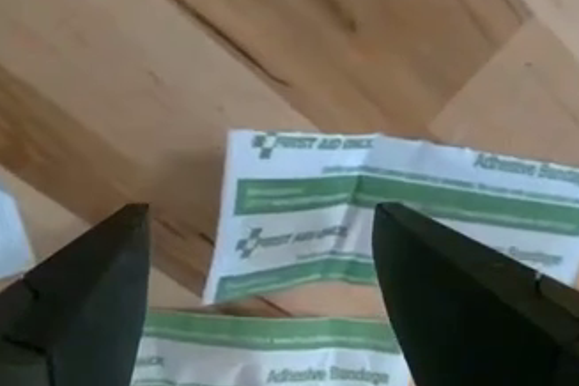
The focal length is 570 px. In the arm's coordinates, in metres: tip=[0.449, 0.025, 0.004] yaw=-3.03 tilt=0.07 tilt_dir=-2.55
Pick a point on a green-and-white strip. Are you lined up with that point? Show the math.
Green-and-white strip: pixel (436, 192)
Spot straight below the gripper: (261, 205)
Gap right in the image ≈ 0.037 m
Gap up in the image ≈ 0.001 m
Image right, in the arm's axes = (cos(yaw), sin(yaw)) = (cos(-3.03), sin(-3.03)) = (-0.994, -0.111)
Image up, in the arm's axes = (-sin(yaw), cos(yaw)) = (0.111, -0.994)
Move = gap right × image right + gap up × image up = 0.037 × (-0.994, -0.111) + 0.001 × (0.111, -0.994) = (-0.037, -0.005) m
New position = tip + move = (0.449, 0.025) + (-0.037, -0.005) = (0.412, 0.020) m
Length of the move = √((-0.037)² + (-0.005)²) = 0.037 m
Lined up (within 0.02 m)? 0.037 ≥ 0.02, so no
